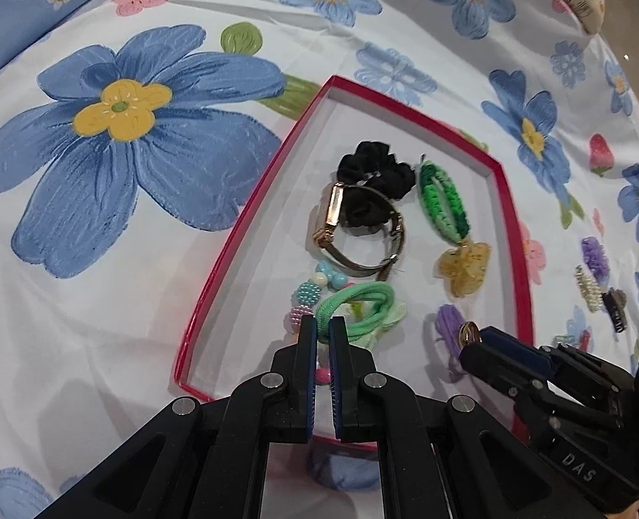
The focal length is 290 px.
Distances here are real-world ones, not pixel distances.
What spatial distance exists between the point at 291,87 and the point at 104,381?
0.268 metres

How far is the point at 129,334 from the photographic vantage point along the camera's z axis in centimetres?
11.4

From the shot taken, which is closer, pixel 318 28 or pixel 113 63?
pixel 113 63

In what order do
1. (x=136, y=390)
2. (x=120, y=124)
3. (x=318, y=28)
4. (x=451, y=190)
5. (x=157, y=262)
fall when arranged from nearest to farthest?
(x=136, y=390) < (x=157, y=262) < (x=120, y=124) < (x=451, y=190) < (x=318, y=28)

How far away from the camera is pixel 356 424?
0.065 m

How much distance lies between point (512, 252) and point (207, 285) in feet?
0.797

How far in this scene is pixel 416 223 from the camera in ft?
0.703

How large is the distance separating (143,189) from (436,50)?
43.7cm

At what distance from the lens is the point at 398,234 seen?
7.42 inches

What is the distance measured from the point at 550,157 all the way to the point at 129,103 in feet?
2.159

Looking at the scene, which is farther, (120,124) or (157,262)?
(120,124)

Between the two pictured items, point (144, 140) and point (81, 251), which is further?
point (144, 140)

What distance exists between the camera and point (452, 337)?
157 millimetres

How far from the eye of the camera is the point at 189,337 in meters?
0.108

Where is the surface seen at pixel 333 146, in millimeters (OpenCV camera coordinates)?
(11, -92, 221)

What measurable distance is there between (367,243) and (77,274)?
0.591 ft

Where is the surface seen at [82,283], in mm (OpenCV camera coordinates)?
(-124, 14, 112)

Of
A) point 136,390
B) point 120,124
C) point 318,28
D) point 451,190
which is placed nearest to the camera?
point 136,390

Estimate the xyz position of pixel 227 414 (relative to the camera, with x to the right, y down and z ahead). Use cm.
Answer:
(-2.4, 4.0, 6.4)

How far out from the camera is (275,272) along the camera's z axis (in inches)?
6.25

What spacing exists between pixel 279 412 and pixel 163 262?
10.4 centimetres

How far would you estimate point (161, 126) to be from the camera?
0.169 m

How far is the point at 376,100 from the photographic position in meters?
0.256
